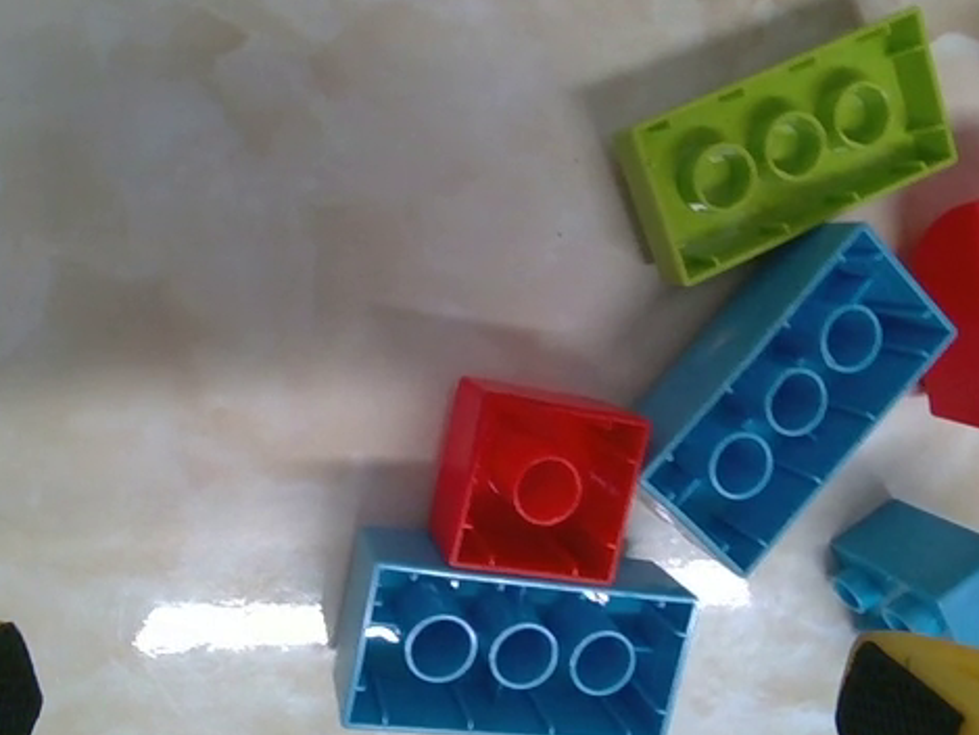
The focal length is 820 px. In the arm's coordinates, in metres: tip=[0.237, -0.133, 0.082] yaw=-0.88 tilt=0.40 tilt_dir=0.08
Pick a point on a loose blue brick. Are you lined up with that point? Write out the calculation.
Loose blue brick: pixel (518, 646)
Going straight down, the gripper lands at: (347, 495)
Offset right in the image ≈ 0.030 m
Offset up in the image ≈ -0.026 m
Image right, in the arm's axes = (cos(yaw), sin(yaw)) = (cos(-0.88), sin(-0.88)) = (0.637, -0.771)
Image up, in the arm's axes = (-sin(yaw), cos(yaw)) = (0.771, 0.637)
Move = offset right × image right + offset up × image up = 0.030 × (0.637, -0.771) + (-0.026) × (0.771, 0.637) = (-0.001, -0.040) m
New position = tip + move = (0.237, -0.133) + (-0.001, -0.040) = (0.236, -0.173) m
Length of the move = √((-0.001)² + (-0.040)²) = 0.040 m
Lined up (within 0.02 m)? 0.040 ≥ 0.02, so no
